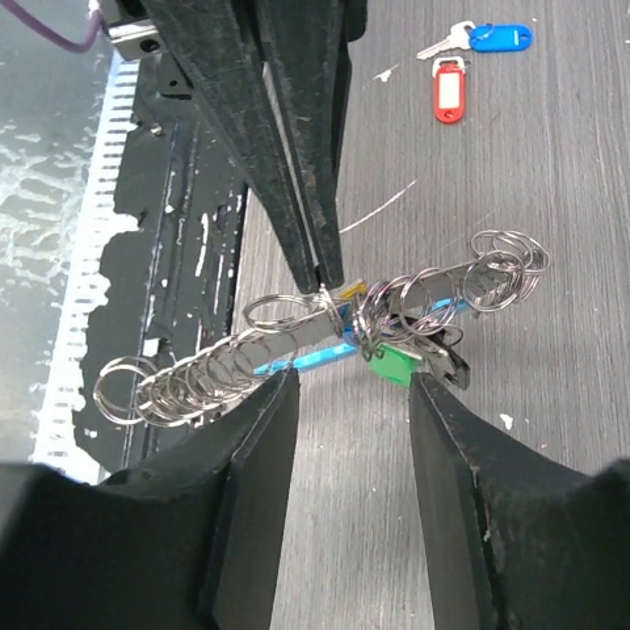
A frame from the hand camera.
Suppose someone pokes the blue tag near (488,38) so it slides right in the picture; does it go away from the centre or toward the centre of the frame? away from the centre
If I rotate the picture 90 degrees clockwise, is the gripper below or above the blue tag near (488,38)? above
